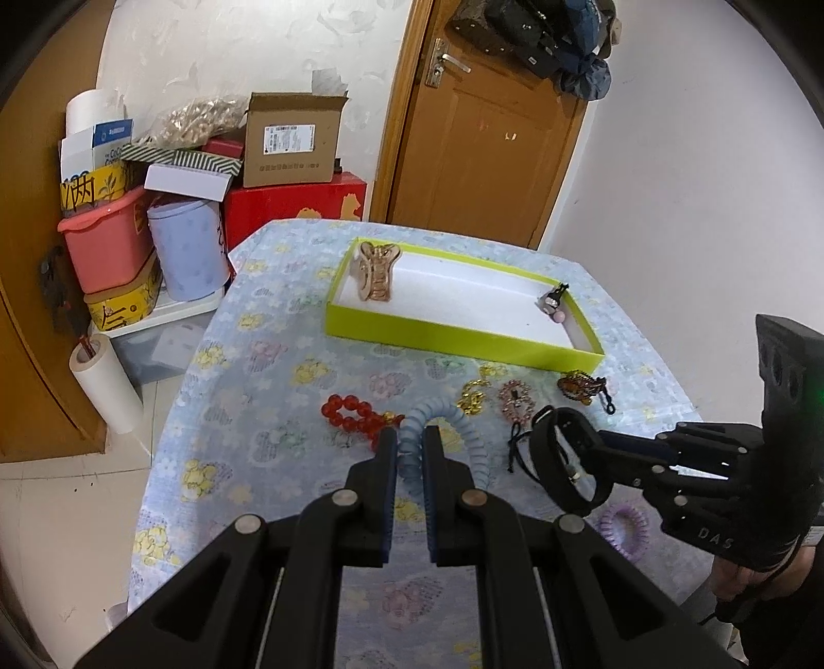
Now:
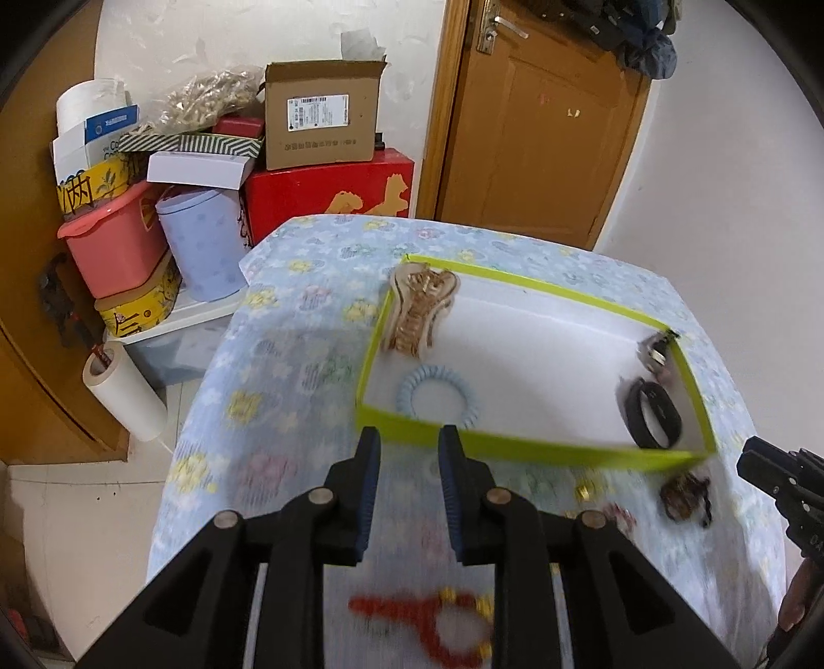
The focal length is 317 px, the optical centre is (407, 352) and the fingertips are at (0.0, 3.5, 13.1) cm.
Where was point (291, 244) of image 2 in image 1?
[274, 235]
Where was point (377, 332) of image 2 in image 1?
[339, 275]
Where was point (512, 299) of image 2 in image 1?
[435, 268]
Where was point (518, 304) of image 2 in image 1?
[442, 272]
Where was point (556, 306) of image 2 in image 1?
[471, 272]
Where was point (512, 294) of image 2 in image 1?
[434, 264]
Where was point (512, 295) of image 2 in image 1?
[433, 264]
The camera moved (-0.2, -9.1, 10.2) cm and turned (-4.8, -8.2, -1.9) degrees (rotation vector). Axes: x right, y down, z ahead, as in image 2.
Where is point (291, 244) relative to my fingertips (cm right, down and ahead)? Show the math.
Same point in image 1: (274, 235)
Lens distortion: too large to triangulate
Depth ~ 30.9 cm
Right of the camera ~ -12.4 cm
Down from the camera ~ -11.6 cm
From the fingertips = (right, down, depth) - fingertips = (-12.4, -11.6, 30.9) - (0.0, 3.5, 13.1) = (-12.4, -15.1, 17.8) cm
If I closed now, would that point be between the fingertips? no
